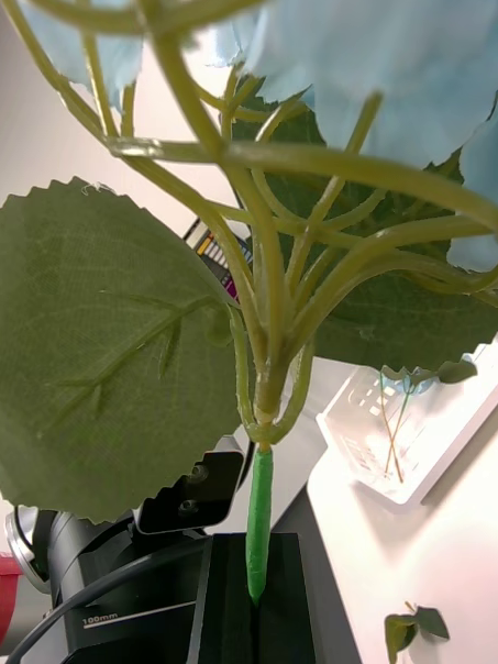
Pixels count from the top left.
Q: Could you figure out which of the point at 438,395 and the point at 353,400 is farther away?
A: The point at 353,400, it's more distant.
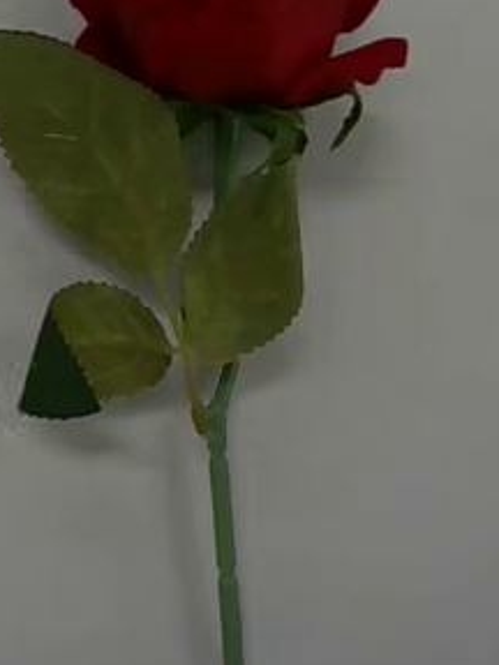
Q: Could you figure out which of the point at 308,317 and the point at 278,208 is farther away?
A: The point at 308,317, it's more distant.
